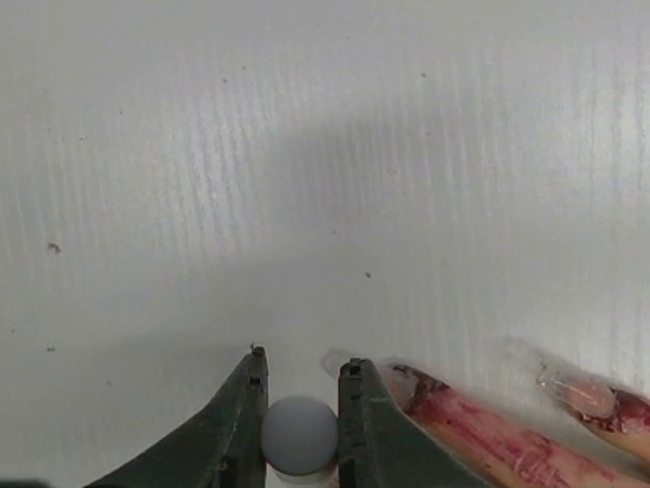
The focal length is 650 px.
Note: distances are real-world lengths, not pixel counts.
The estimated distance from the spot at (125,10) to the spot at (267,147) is 51 millimeters.
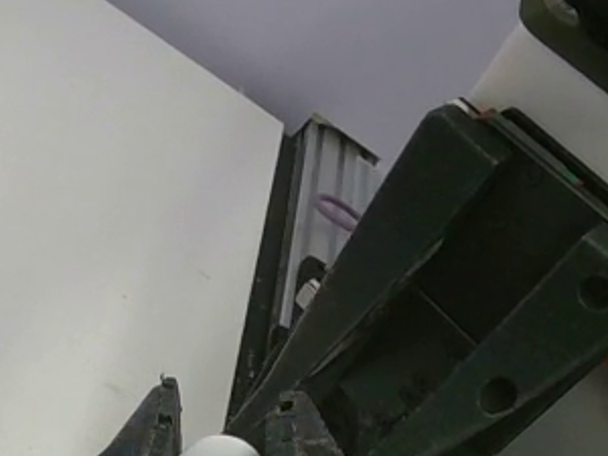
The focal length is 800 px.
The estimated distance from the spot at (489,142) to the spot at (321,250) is 551 millimeters.
